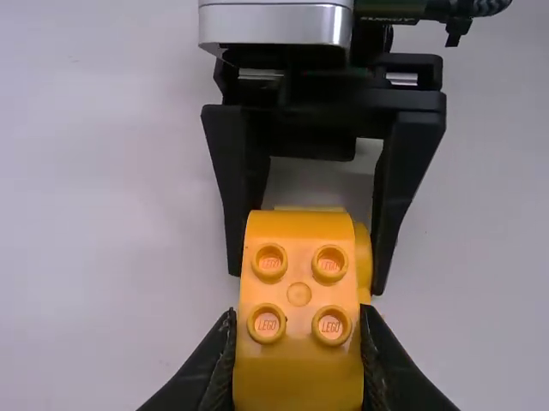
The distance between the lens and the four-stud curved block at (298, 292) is 0.090m.
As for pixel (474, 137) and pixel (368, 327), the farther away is pixel (474, 137).
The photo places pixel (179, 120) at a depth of 0.233m.
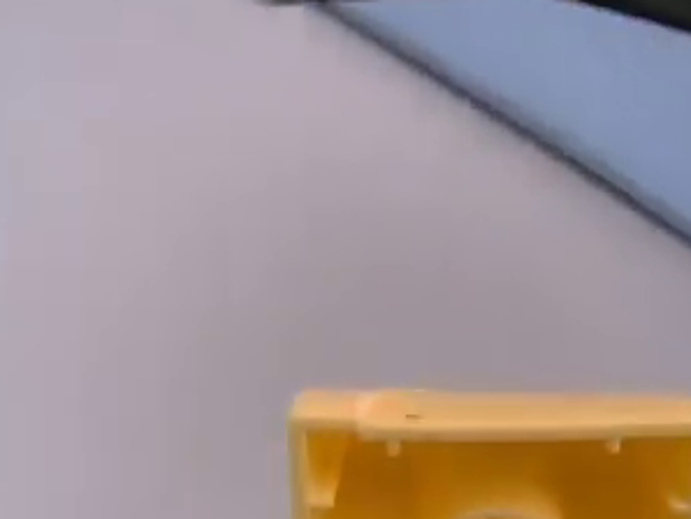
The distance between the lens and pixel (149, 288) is 0.352m.
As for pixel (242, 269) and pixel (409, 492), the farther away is pixel (242, 269).
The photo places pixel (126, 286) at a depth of 0.350m.
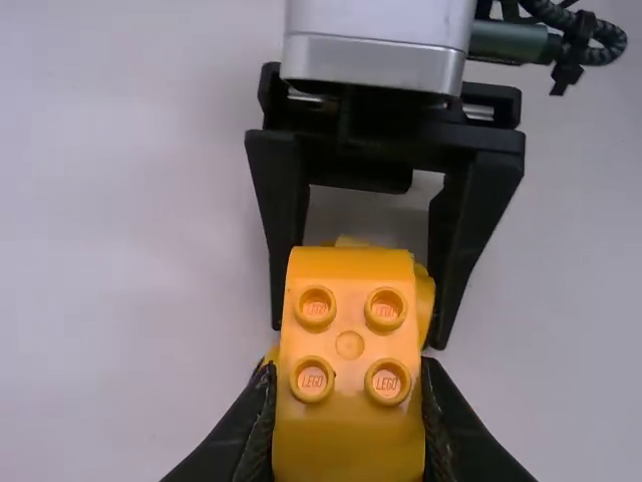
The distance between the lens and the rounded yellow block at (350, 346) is 0.088m.
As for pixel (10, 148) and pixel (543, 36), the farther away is pixel (10, 148).
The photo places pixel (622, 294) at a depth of 0.196m.
